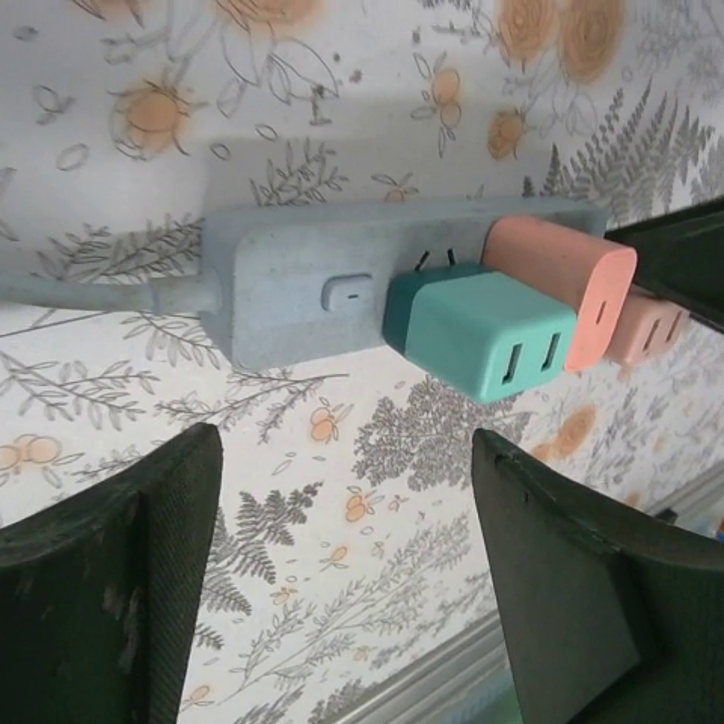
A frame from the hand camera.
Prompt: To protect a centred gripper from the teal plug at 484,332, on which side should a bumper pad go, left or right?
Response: right

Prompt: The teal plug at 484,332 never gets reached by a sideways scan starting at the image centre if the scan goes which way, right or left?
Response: left

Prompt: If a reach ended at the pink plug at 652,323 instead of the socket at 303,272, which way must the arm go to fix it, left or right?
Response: left

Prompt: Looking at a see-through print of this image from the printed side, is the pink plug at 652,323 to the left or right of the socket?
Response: right

